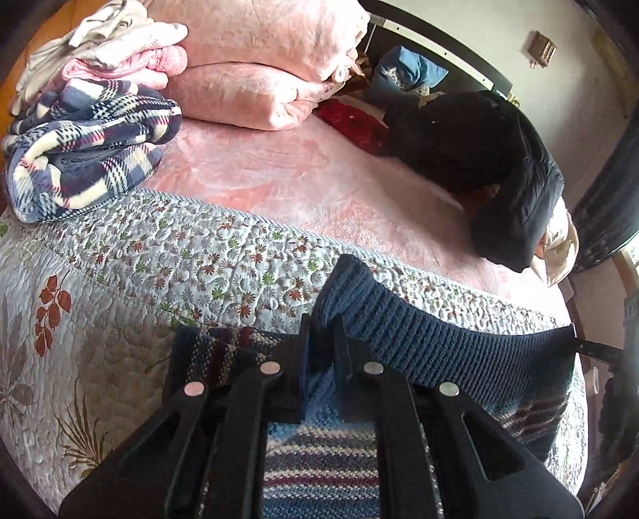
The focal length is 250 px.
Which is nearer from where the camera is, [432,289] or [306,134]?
[432,289]

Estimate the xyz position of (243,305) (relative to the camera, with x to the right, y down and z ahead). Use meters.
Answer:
(-0.080, 0.044, 0.242)

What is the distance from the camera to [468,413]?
2.18 inches

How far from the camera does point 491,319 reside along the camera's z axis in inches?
14.11

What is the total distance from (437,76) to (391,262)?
1.114 meters

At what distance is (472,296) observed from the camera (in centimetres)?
37.3

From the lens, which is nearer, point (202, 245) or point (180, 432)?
point (180, 432)

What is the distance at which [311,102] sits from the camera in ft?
1.762

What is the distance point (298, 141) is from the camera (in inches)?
18.81

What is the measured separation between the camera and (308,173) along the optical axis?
41.9 cm

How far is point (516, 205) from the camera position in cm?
35.0

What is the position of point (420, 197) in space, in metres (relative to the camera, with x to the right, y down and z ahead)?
(0.223, -0.147, 0.509)

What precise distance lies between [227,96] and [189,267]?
324 mm

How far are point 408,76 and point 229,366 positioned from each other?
1.168 m

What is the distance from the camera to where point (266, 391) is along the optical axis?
0.071 m

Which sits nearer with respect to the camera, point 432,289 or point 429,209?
point 432,289

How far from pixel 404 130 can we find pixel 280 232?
19.20 inches

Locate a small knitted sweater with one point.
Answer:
(423, 331)

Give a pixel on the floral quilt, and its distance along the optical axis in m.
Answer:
(159,260), 0.235 m
